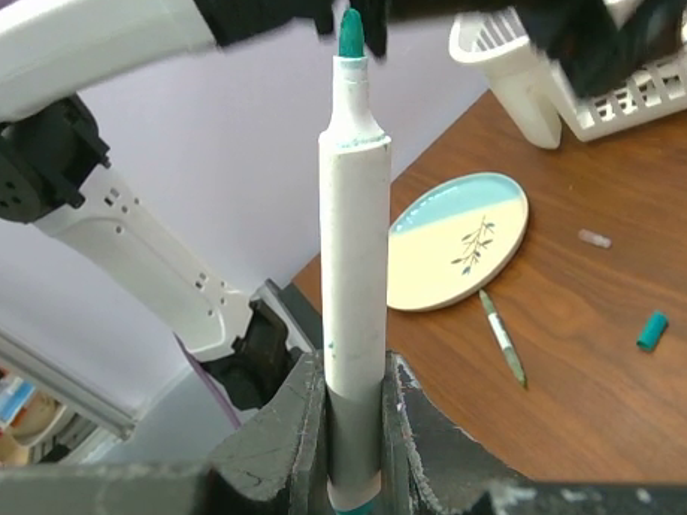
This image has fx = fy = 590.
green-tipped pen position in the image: (353, 226)
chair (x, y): not in view
